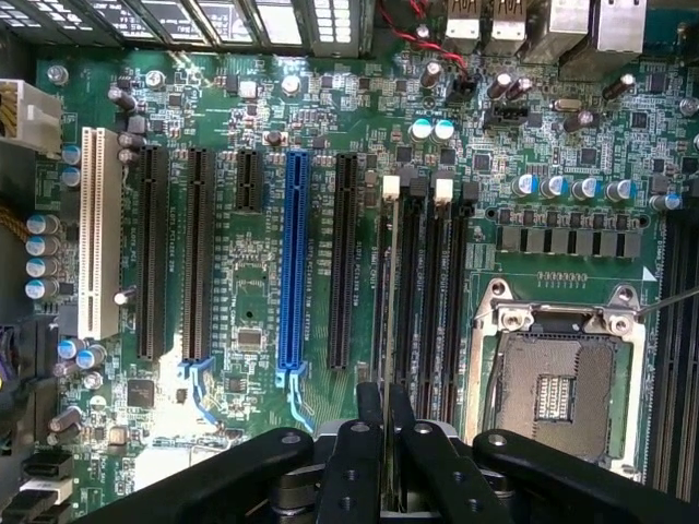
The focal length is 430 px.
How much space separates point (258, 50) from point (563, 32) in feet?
0.391

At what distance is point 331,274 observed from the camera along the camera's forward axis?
0.602 feet

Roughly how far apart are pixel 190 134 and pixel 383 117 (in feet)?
0.273

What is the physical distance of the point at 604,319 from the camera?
182 millimetres

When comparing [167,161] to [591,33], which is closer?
[591,33]

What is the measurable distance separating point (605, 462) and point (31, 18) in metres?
0.297

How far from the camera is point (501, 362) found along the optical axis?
0.186 metres

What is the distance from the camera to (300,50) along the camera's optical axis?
0.586ft

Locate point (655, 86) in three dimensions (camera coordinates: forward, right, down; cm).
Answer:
(18.1, 13.1, -7.7)

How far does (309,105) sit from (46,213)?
12.4 centimetres

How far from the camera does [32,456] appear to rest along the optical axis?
7.32 inches

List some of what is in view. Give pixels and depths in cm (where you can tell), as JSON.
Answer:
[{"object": "open processor socket", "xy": [556, 388], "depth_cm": 18.6}, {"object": "white latch", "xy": [390, 187], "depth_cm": 16.8}, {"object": "ram", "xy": [383, 310]}]

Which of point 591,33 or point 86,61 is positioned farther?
point 86,61

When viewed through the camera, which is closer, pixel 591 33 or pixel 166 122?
pixel 591 33

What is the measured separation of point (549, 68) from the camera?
0.181 metres

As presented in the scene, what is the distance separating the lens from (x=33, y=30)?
170mm

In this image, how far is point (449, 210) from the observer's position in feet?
0.588

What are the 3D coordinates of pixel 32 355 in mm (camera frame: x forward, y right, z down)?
(172, -128, 36)
